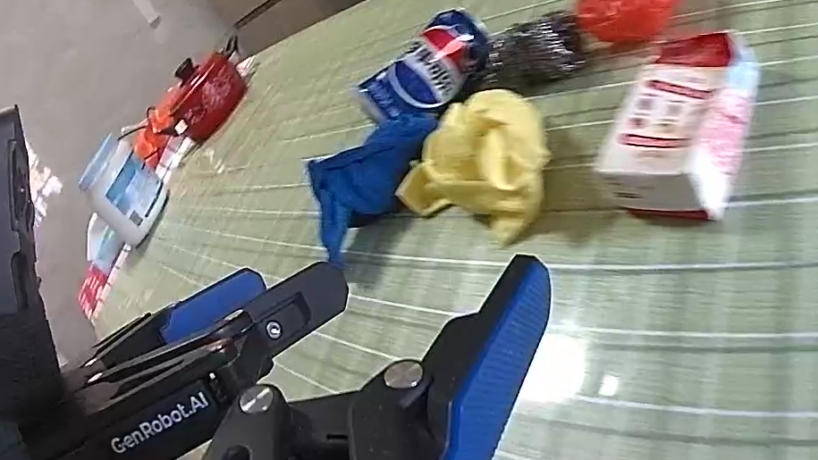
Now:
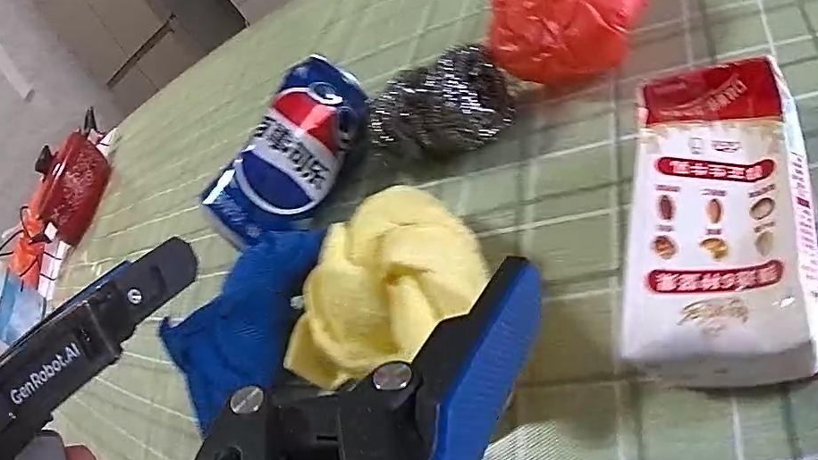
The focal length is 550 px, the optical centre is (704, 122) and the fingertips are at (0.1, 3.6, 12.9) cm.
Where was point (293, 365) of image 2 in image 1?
[403, 195]
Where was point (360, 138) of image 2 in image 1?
[481, 66]
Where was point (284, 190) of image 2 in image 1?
[422, 91]
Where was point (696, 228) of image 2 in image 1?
[659, 117]
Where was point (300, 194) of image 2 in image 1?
[432, 96]
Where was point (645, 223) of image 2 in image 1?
[629, 110]
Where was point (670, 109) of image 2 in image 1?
[671, 57]
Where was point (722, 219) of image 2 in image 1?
[677, 115]
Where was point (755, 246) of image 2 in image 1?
[689, 129]
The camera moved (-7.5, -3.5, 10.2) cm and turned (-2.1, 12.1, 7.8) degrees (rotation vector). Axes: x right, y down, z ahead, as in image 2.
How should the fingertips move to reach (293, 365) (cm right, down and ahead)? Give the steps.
Match in image 1: (403, 195)
Lens distortion: too large to triangulate
Depth by eye ≈ 16.4 cm
Right of the camera ≈ -17.1 cm
Down from the camera ≈ 10.2 cm
From the fingertips = (right, down, depth) − fingertips = (-17.1, 10.2, 16.4) − (0.1, 3.6, 12.9) = (-17.2, 6.6, 3.5) cm
Would closing now pinch that exact spot? no
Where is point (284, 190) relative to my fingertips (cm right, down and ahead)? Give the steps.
Match in image 1: (422, 91)
Lens distortion: too large to triangulate
Depth by eye ≈ 20.6 cm
Right of the camera ≈ -20.2 cm
Down from the camera ≈ 3.3 cm
From the fingertips = (right, down, depth) − fingertips = (-20.2, 3.3, 20.6) − (0.1, 3.6, 12.9) = (-20.3, -0.3, 7.7) cm
Would closing now pinch that exact spot? no
